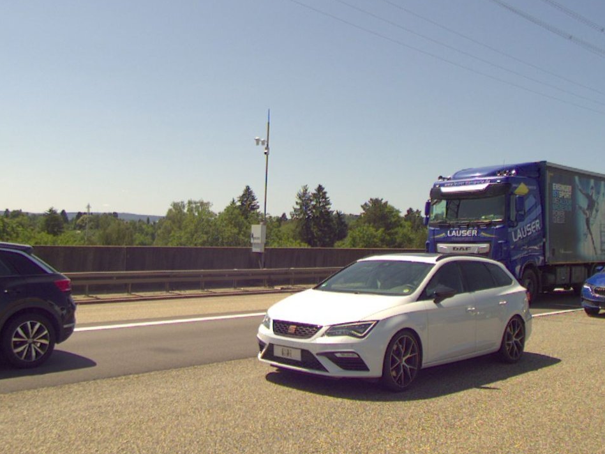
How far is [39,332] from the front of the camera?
315 inches

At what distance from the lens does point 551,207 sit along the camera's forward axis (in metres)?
19.0

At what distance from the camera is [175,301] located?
16.6 m

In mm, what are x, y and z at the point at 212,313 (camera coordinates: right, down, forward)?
(-2015, 1836, 13846)

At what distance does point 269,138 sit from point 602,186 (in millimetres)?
10925

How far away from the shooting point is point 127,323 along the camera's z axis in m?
12.1

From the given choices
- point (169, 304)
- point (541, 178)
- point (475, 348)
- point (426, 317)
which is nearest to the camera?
point (426, 317)

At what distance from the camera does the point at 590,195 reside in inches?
830

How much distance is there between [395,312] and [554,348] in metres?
4.36

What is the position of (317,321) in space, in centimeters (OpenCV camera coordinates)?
(14, 96, 670)

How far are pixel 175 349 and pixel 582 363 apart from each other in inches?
215

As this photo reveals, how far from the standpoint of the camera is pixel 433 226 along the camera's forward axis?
62.1 feet

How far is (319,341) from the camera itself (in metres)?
6.59

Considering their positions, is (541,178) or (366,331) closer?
(366,331)

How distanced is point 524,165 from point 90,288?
41.3ft

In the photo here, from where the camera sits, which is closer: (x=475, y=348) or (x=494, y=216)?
(x=475, y=348)

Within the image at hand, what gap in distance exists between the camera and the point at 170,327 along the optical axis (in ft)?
37.1

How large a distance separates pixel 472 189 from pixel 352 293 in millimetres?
11548

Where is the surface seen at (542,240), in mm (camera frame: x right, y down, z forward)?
(6633, 370, 18676)

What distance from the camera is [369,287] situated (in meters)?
7.60

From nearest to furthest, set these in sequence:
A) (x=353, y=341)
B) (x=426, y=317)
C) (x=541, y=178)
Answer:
(x=353, y=341)
(x=426, y=317)
(x=541, y=178)

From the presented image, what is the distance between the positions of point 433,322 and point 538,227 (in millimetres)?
12444

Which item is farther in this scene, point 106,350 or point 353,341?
point 106,350
